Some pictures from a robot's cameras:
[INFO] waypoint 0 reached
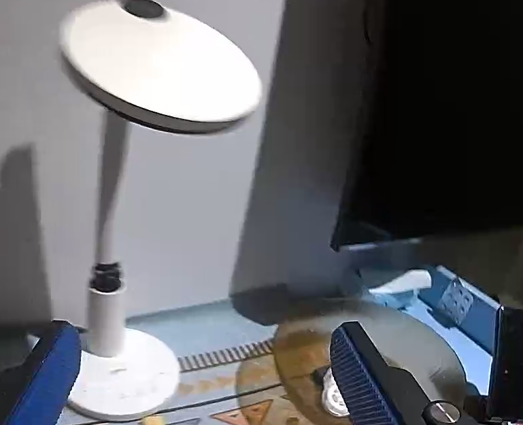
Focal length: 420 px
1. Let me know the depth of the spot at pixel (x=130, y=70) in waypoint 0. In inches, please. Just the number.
10.1
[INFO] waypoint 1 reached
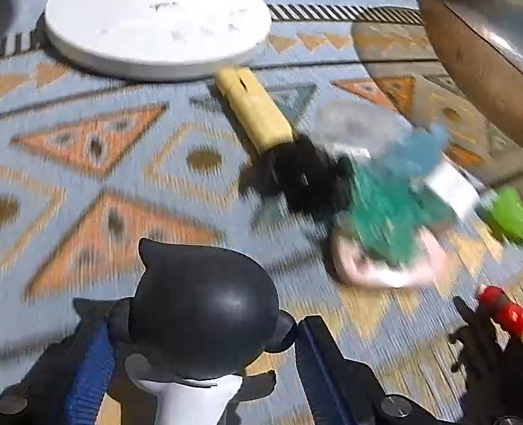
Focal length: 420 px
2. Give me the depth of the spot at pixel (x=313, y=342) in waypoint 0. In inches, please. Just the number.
22.9
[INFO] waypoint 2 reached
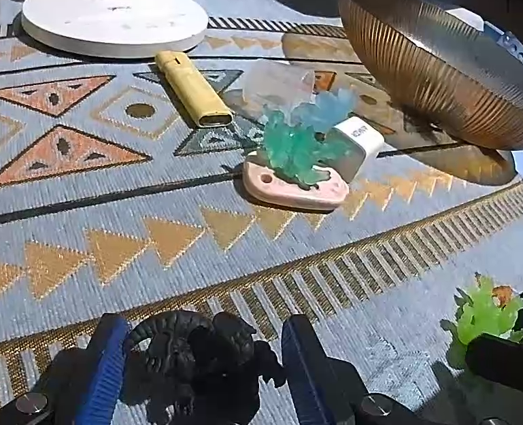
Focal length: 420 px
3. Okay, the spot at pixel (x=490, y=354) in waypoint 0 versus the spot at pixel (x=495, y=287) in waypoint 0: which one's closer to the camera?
spot at pixel (x=490, y=354) in waypoint 0
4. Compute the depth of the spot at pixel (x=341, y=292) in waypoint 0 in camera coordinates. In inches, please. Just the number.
30.6
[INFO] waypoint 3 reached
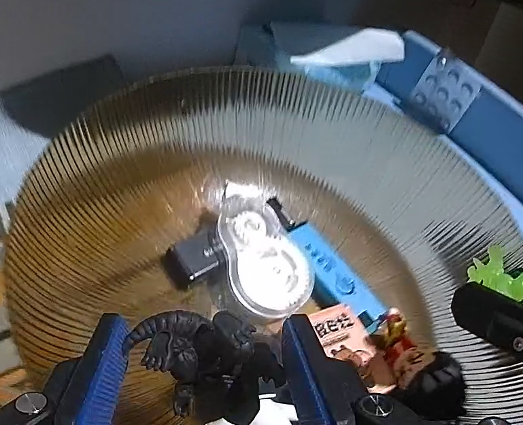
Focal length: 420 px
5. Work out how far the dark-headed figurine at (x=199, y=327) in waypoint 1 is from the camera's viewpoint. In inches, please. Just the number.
3.9
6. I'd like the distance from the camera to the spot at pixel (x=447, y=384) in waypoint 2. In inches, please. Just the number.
6.6
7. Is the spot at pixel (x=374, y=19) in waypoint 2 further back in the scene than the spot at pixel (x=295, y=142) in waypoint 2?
yes
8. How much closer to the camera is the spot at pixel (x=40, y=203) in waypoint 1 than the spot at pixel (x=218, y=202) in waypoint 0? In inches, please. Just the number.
15.9
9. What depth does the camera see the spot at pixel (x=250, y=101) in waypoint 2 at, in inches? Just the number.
10.9
